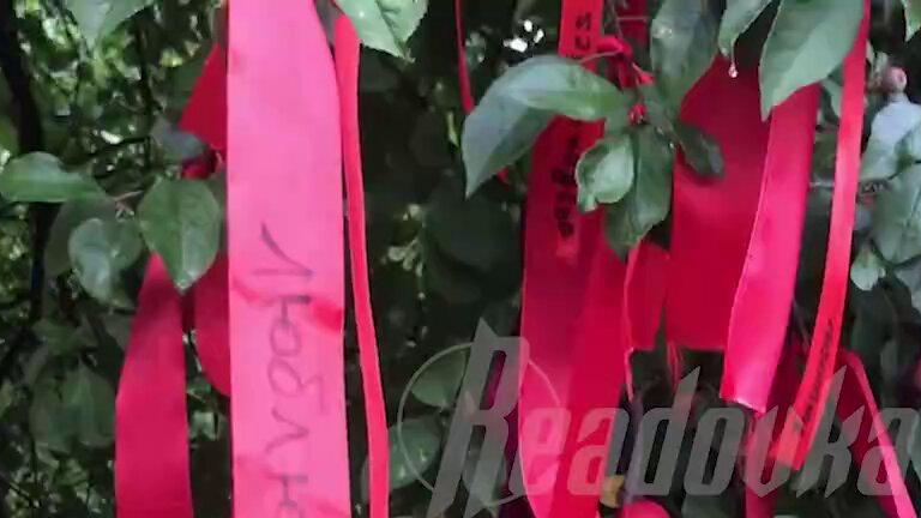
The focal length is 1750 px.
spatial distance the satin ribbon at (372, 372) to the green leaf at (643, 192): 17 cm.
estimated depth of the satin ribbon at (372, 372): 70 cm.
